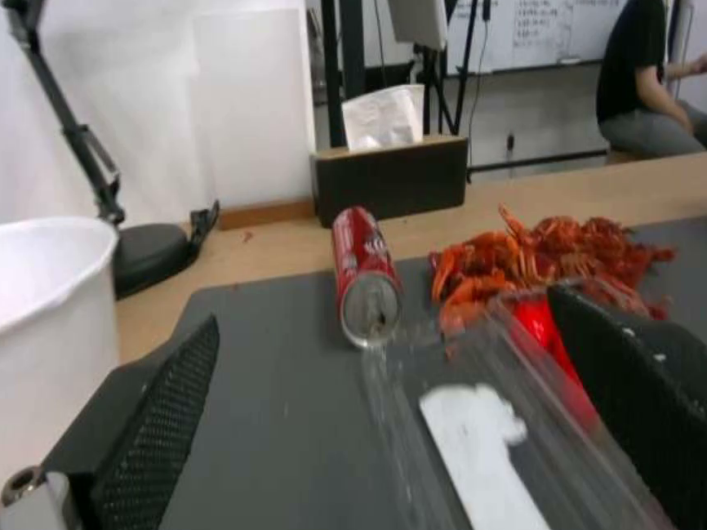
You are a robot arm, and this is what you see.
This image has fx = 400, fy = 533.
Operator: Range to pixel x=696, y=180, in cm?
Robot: 62.7
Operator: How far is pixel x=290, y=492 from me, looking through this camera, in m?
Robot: 0.229
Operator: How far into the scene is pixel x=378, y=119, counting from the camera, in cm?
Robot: 60.8
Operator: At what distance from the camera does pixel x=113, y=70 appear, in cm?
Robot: 58.9
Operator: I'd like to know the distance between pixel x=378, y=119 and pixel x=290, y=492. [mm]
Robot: 469
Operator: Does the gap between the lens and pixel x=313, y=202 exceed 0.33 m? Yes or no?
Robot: yes
